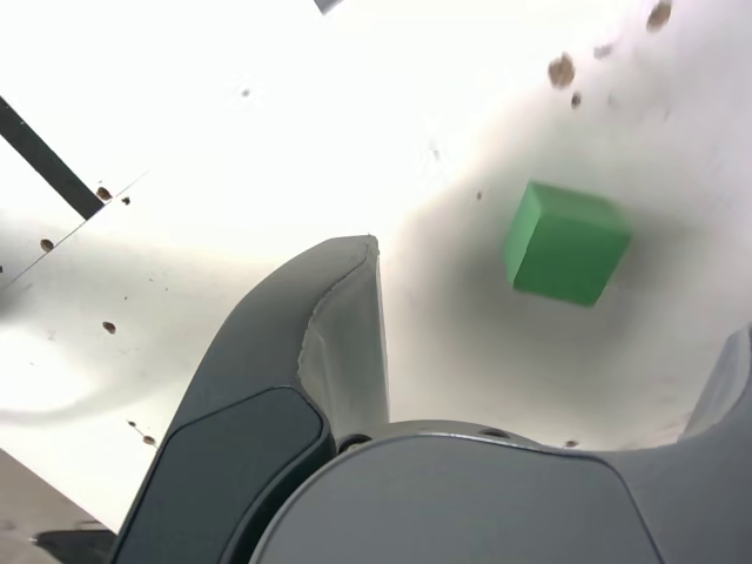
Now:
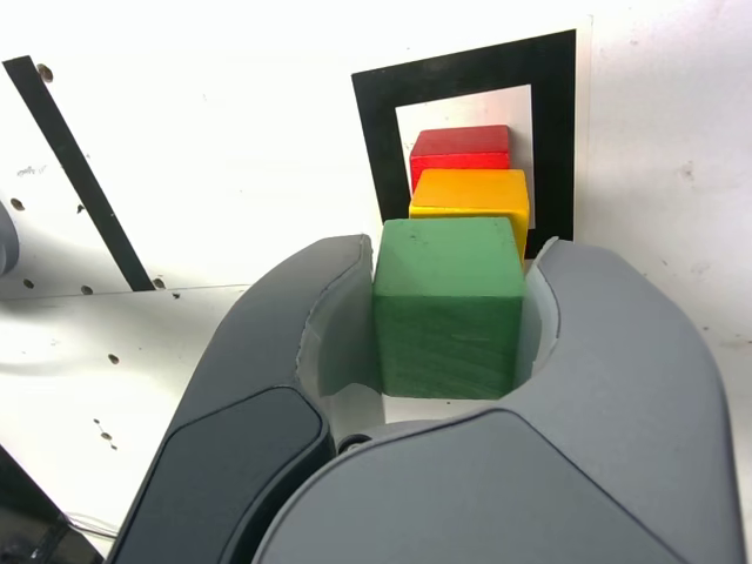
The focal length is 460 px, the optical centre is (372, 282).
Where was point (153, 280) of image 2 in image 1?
[97, 192]
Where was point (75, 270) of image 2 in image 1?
[26, 224]
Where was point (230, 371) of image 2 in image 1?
on the gripper
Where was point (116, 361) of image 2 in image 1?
[113, 328]
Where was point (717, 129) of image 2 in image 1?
out of view
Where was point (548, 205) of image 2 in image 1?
out of view
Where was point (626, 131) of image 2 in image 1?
out of view
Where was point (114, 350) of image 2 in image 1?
[105, 315]
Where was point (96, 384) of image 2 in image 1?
[110, 372]
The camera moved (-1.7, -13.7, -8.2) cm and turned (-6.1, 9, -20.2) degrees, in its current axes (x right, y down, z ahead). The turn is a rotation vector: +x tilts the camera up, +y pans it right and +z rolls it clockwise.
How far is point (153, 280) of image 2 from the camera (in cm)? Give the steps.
Same point in image 1: (97, 192)
Lens distortion: small
With the camera's turn undone = (97, 192) rotated by (6.1, -9, 20.2) degrees = (42, 9)
Parallax in y = 9 - 280 = -271 px
Pixels from centre = 9 - 282 = -273 px
Depth = (focal length * move down - pixels from centre * move ahead) / parallax = (460 * (-13.7) - (-273) * (-8.2)) / (-271) = (-6302 - 2238.6) / (-271) = -8540.6 / (-271) = 31.5 cm
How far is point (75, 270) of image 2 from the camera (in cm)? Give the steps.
Same point in image 1: (26, 224)
Lens distortion: small
With the camera's turn undone = (26, 224) rotated by (6.1, -9, 20.2) degrees = (-57, 9)
Parallax in y = 9 - 270 = -261 px
Pixels from centre = 9 - 282 = -273 px
Depth = (focal length * move down - pixels from centre * move ahead) / parallax = (460 * (-13.7) - (-273) * (-8.2)) / (-261) = (-6302 - 2238.6) / (-261) = -8540.6 / (-261) = 32.7 cm
